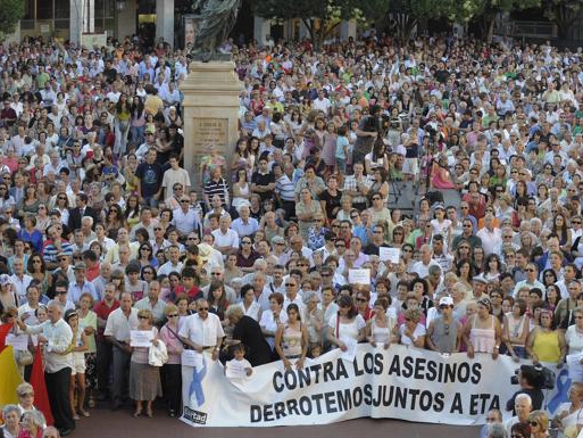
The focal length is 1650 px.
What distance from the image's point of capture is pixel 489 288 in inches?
733

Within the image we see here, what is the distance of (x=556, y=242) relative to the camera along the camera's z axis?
20.1 meters

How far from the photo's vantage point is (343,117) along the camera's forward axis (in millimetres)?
29631

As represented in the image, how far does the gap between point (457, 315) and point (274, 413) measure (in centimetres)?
231

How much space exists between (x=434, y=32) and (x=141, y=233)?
44.7m

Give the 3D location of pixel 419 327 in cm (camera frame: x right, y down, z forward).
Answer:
(137, 115, 1750)

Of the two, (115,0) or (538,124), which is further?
(115,0)

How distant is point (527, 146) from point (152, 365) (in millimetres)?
11869

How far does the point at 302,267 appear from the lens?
19.0 meters

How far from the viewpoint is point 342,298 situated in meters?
17.6

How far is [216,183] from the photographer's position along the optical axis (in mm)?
23749

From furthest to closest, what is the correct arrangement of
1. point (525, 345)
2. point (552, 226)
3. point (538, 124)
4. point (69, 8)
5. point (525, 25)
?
point (525, 25) → point (69, 8) → point (538, 124) → point (552, 226) → point (525, 345)

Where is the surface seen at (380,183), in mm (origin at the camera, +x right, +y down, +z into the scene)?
(1275, -507, 23658)

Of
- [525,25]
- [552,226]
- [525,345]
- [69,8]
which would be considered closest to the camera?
[525,345]

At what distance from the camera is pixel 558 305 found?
1775 centimetres

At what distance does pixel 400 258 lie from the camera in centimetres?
1997

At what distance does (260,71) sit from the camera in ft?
123

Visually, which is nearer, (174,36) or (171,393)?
(171,393)

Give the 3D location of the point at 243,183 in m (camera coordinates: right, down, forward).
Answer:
(-0.69, -0.51, 23.85)

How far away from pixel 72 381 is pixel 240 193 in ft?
23.4

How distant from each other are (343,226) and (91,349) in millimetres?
4524

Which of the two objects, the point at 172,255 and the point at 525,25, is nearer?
the point at 172,255

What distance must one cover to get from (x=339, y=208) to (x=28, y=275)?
5355 mm
